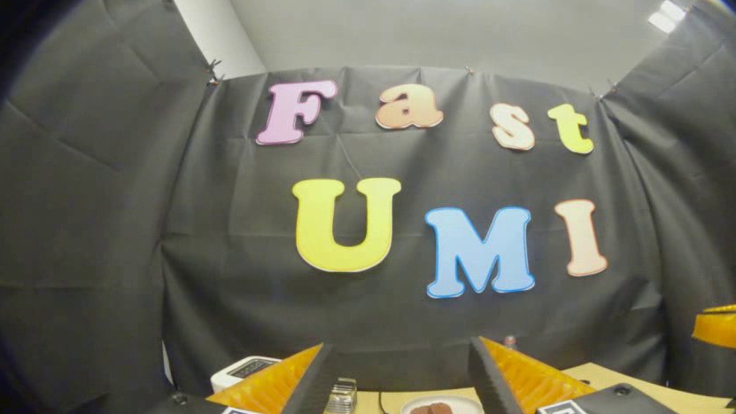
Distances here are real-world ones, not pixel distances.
As the crow flies, the spot at (x=267, y=74) to the spot at (x=533, y=322) is 61.5 in.
The camera sees the spot at (x=562, y=231) at a depth of 31.9 in.
Looking at the spot at (x=548, y=209) and the spot at (x=267, y=74), the one further back is the spot at (x=267, y=74).
